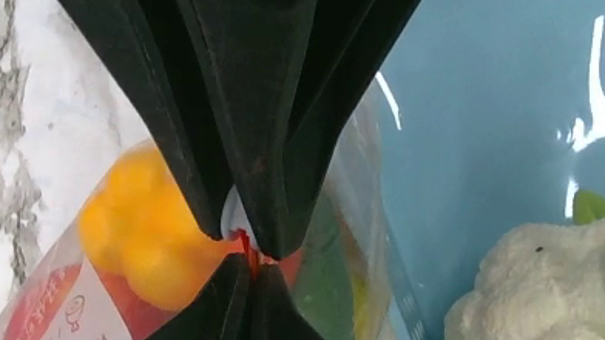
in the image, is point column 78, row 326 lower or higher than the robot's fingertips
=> In the image, point column 78, row 326 appears lower than the robot's fingertips.
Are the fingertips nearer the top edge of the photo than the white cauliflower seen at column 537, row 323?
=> Yes.
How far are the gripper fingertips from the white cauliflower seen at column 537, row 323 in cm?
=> Measured at the fingertips, my distance to the white cauliflower seen at column 537, row 323 is 12.9 cm.
